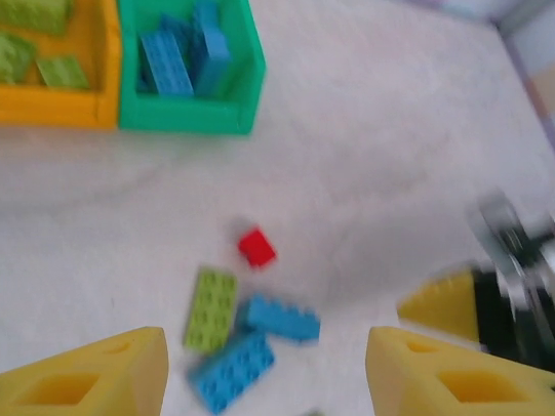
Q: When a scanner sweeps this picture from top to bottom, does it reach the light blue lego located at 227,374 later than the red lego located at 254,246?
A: yes
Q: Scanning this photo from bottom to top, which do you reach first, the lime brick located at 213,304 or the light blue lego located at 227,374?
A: the light blue lego
